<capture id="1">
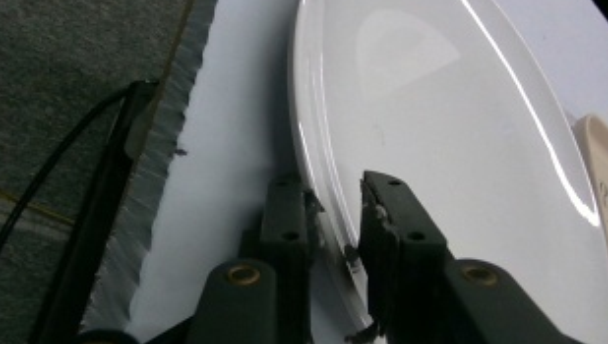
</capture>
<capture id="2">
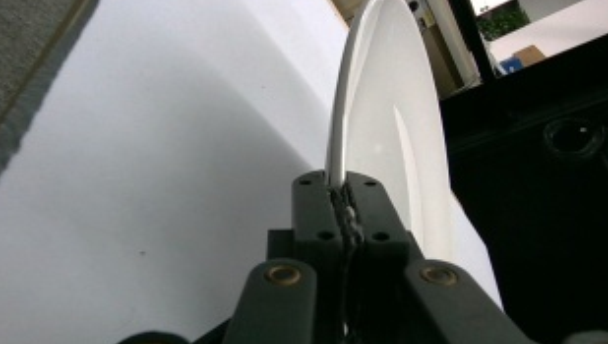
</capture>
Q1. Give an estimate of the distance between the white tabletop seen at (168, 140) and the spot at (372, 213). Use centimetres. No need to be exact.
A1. 10 centimetres

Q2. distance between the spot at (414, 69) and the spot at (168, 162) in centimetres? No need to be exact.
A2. 15 centimetres

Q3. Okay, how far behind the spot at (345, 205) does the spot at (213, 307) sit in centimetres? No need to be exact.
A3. 4 centimetres

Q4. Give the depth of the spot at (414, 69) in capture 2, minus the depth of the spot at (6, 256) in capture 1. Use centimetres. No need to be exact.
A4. -37 centimetres

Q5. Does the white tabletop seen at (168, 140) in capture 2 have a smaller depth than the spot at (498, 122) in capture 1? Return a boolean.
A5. True

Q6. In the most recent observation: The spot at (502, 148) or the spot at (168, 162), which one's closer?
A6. The spot at (168, 162)

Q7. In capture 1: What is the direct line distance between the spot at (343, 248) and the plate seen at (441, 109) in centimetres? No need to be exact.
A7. 13 centimetres

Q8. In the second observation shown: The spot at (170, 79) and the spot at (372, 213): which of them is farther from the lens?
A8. The spot at (170, 79)

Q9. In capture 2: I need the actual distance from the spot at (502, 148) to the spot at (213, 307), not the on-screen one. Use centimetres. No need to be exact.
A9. 135 centimetres

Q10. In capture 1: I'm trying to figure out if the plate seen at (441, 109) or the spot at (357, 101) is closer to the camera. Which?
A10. The spot at (357, 101)

